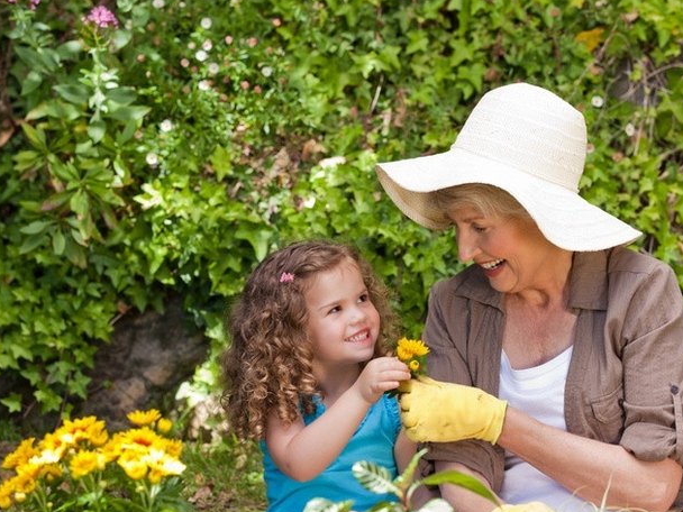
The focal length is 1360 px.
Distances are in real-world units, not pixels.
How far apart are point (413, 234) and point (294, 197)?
0.44 meters

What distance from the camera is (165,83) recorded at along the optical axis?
4.51 meters

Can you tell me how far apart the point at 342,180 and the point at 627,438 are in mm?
1903

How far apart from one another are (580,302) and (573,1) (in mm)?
1841

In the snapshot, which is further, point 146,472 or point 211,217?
point 211,217

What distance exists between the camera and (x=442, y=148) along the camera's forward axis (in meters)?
4.34

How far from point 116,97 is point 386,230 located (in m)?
0.99

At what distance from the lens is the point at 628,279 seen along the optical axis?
2.72 m

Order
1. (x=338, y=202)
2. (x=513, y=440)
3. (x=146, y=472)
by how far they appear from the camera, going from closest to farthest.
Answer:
(x=146, y=472) → (x=513, y=440) → (x=338, y=202)

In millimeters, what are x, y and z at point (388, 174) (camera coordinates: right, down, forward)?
(98, -170, 2841)

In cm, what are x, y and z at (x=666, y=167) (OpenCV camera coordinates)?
(104, -28, 435)

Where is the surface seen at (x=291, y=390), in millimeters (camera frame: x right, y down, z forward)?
(-103, 278, 2809)

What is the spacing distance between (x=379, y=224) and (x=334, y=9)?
0.76 meters

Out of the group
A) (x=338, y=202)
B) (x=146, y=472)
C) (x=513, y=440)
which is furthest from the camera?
(x=338, y=202)

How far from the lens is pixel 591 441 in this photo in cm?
259

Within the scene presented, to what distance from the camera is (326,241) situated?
3071 millimetres

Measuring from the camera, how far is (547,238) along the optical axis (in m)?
2.57

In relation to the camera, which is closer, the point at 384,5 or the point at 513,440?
the point at 513,440

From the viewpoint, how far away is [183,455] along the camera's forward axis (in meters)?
4.34

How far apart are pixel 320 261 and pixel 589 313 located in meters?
0.58

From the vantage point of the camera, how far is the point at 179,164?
14.5ft

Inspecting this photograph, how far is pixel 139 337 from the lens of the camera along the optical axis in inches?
183

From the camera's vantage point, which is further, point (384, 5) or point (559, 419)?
point (384, 5)
